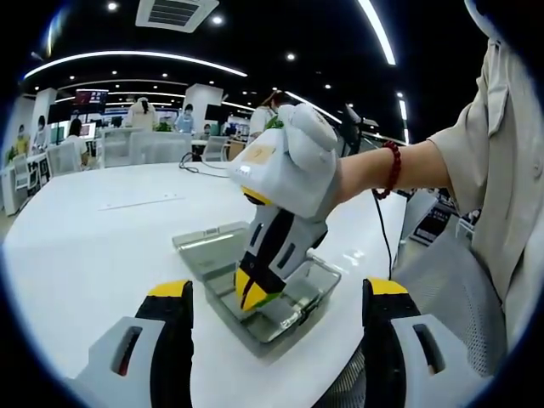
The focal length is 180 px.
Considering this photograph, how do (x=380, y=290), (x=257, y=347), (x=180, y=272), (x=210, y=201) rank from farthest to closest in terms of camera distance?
(x=210, y=201) > (x=180, y=272) > (x=257, y=347) > (x=380, y=290)

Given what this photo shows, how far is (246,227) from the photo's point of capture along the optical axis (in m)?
0.369

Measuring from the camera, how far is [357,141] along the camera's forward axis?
2.096 meters

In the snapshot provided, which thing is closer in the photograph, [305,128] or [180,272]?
[305,128]

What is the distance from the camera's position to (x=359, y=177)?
16.0cm

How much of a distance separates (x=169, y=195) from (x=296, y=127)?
1.788 feet

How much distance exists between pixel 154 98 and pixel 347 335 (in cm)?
703.2

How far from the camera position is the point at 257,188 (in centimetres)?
11.5

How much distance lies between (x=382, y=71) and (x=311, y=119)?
4.225 metres

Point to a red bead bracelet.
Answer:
[394,167]

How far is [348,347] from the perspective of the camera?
6.33 inches

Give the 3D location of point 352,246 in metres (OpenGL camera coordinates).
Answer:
(0.195, -0.112, -0.420)

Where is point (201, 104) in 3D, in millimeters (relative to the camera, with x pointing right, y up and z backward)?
(-2300, 3005, -4556)

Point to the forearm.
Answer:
(428, 161)

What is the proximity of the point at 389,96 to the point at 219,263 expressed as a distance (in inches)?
200.40

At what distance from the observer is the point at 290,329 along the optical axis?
16.0 cm

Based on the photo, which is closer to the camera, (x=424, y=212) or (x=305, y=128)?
(x=305, y=128)

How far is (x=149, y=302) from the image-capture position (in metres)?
0.066

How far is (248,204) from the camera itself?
56.8cm
